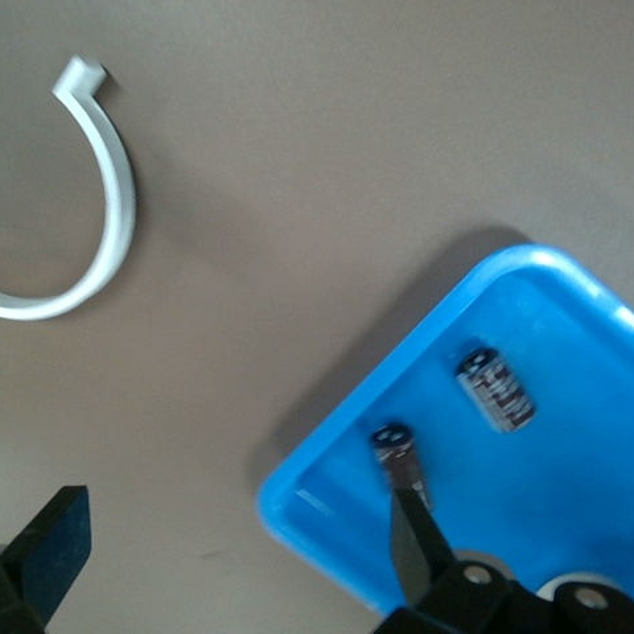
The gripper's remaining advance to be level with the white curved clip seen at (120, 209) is 15.6 centimeters.
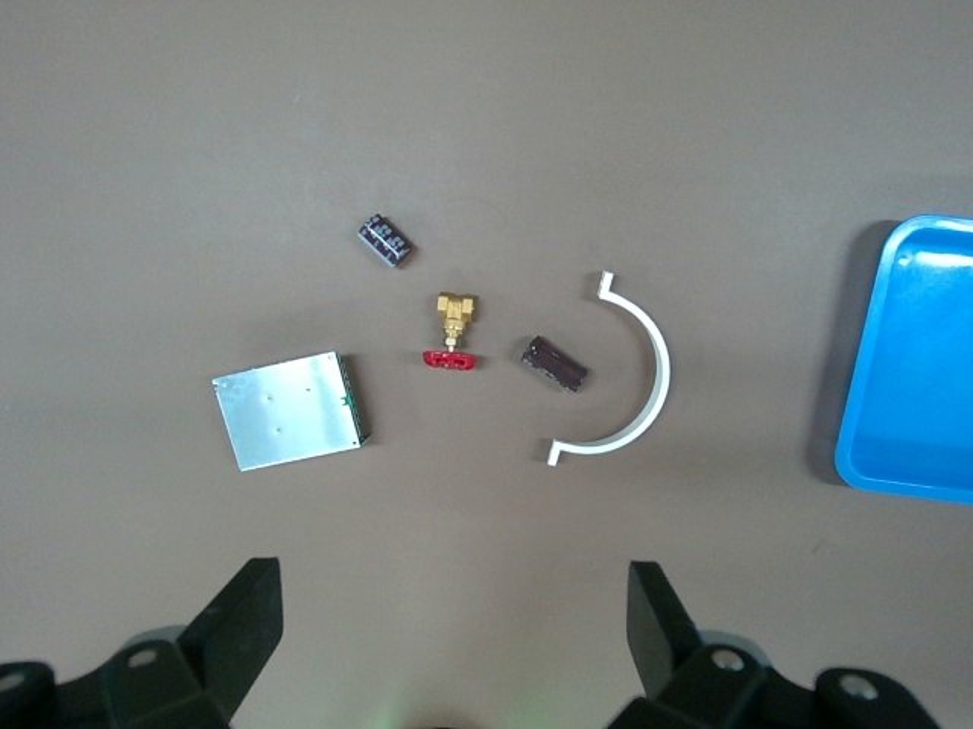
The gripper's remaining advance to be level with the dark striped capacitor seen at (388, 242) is 40.9 centimeters.
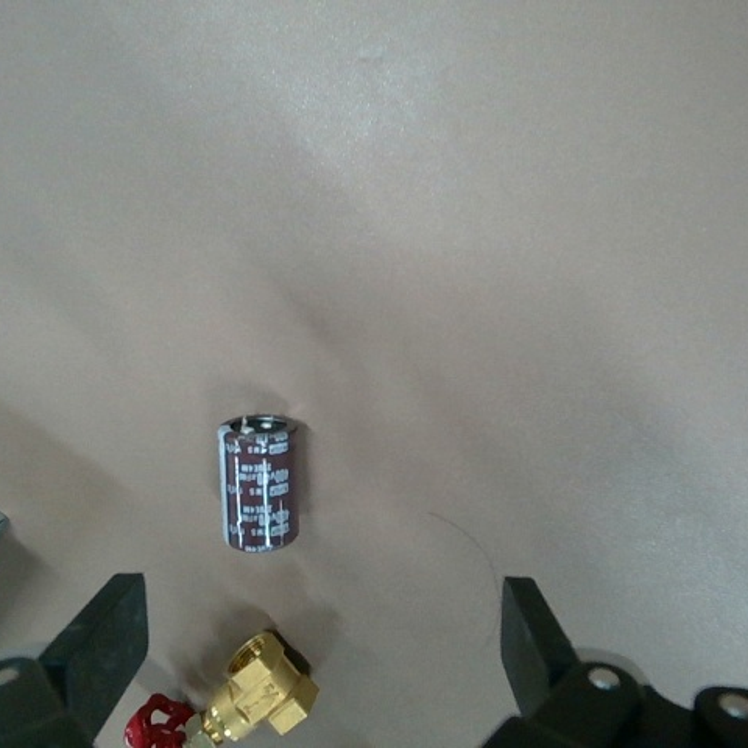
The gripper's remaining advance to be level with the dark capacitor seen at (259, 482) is 5.9 centimeters.
